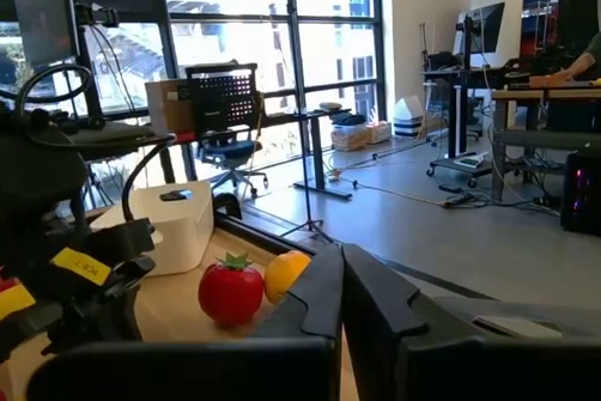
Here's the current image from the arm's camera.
- To approach the red fruit at (231,289) from its side facing toward the gripper, should you come in from the left or right, in the camera's view?
- Right
- Which side of the red fruit at (231,289) do I put my fingers on to slide it farther from the gripper, left or right, in the camera view?
- Right
